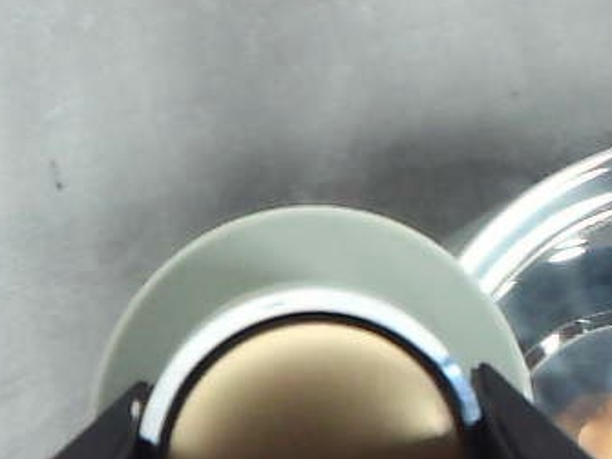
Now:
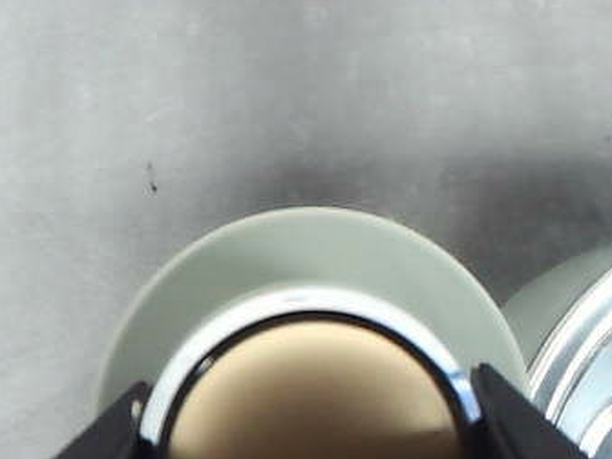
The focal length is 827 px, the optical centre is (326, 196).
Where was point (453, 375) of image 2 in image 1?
moved
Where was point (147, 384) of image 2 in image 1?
on the gripper
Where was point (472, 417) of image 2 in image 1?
on the gripper
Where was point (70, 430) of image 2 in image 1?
out of view
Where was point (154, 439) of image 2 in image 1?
on the gripper
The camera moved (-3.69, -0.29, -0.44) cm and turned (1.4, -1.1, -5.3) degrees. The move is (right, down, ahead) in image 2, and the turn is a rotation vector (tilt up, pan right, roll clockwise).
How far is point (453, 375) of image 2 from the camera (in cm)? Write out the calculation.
In image 1: it moved, so can't triangulate
Depth ~ 10.8 cm
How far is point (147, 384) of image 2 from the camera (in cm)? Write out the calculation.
In image 1: it moves with the camera, so can't triangulate
Depth ~ 11.9 cm
